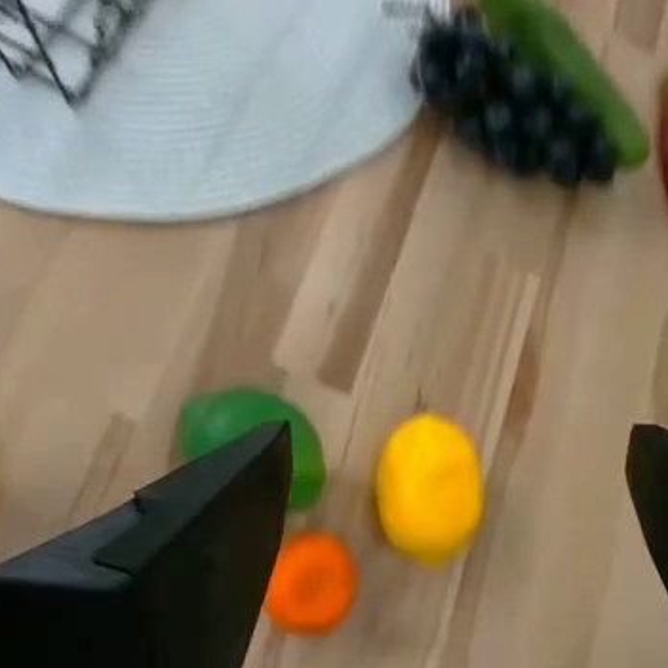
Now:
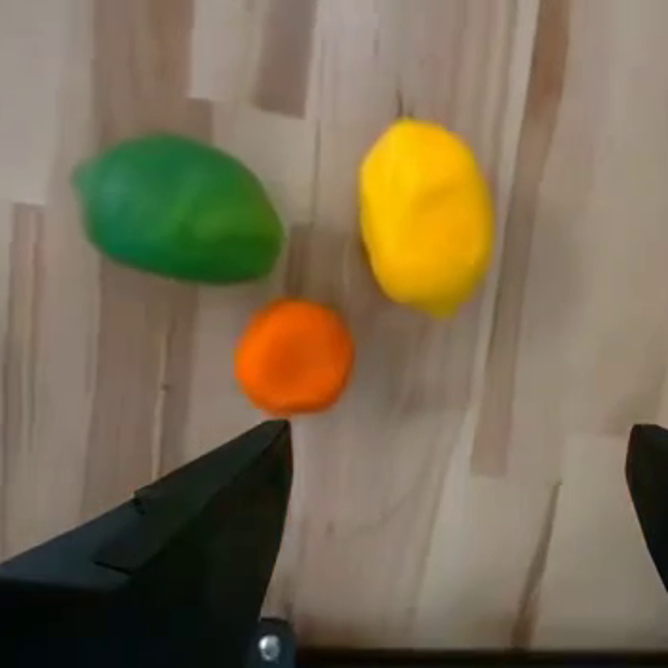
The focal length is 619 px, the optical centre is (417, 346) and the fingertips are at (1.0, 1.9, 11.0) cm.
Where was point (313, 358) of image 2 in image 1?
[328, 585]
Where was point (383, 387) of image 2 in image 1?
[366, 623]
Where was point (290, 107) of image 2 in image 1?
[342, 386]
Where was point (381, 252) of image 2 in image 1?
[399, 507]
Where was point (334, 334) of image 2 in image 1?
[345, 567]
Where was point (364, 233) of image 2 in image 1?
[381, 490]
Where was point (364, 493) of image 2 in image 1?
out of view
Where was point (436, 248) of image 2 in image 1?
[443, 511]
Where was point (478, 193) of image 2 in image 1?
[477, 476]
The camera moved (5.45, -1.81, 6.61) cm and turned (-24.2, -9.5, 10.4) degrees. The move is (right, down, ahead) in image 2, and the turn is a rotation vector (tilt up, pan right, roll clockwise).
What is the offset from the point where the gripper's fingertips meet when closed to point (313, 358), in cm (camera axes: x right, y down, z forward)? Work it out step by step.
Match in image 1: (328, 585)
Lens distortion: small
With the camera's turn undone = (328, 585) rotated by (24.2, 9.5, -10.4) degrees = (453, 315)
Parallax in x = 453 - 313 = 140 px
Pixels from centre = 453 - 417 = 36 px
Depth = (focal length * move right - pixels from centre * move ahead) / parallax = (619 * 5.45 - 36 * 6.61) / 140 = (3373.55 - 237.96) / 140 = 3135.59 / 140 = 22.4 cm
Right of the camera = (x - centre x) * depth / focal length = (313 - 417) * 22.4 / 619 = -3.8 cm
Down from the camera = (y - centre y) * depth / focal length = (358 - 346) * 22.4 / 619 = 0.4 cm
Offset = (right, down, depth) - fingertips = (-3.8, 0.4, 22.4) - (1.0, 1.9, 11.0) = (-4.8, -1.5, 11.4) cm
Is that point where the fingertips would close? no
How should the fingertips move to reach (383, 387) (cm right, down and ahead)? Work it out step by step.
Match in image 1: (366, 623)
Lens distortion: small
With the camera's turn undone = (366, 623) rotated by (24.2, 9.5, -10.4) degrees = (494, 342)
Parallax in x = 494 - 383 = 111 px
Pixels from centre = 494 - 417 = 77 px
Depth = (focal length * move right - pixels from centre * move ahead) / parallax = (619 * 5.45 - 77 * 6.61) / 111 = (3373.55 - 508.97) / 111 = 2864.58 / 111 = 25.8 cm
Right of the camera = (x - centre x) * depth / focal length = (383 - 417) * 25.8 / 619 = -1.4 cm
Down from the camera = (y - centre y) * depth / focal length = (387 - 346) * 25.8 / 619 = 1.7 cm
Offset = (right, down, depth) - fingertips = (-1.4, 1.7, 25.8) - (1.0, 1.9, 11.0) = (-2.4, -0.2, 14.8) cm
Is that point where the fingertips would close? no
